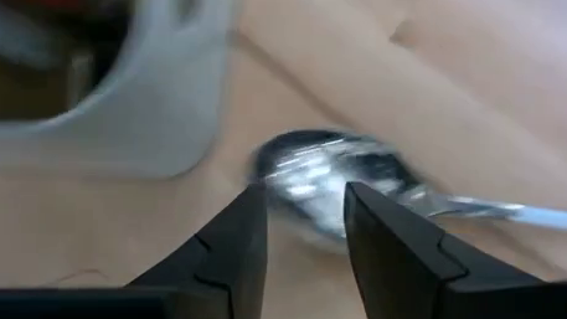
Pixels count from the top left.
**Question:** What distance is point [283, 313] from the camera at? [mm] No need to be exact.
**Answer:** 147

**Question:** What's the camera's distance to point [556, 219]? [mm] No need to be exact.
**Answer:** 142

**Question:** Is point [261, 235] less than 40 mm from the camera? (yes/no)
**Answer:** No

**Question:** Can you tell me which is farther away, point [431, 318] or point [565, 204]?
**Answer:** point [565, 204]

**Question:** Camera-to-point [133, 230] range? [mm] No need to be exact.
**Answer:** 160

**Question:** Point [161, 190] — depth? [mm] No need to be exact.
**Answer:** 162

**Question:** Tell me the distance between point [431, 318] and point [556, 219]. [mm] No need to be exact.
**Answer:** 102

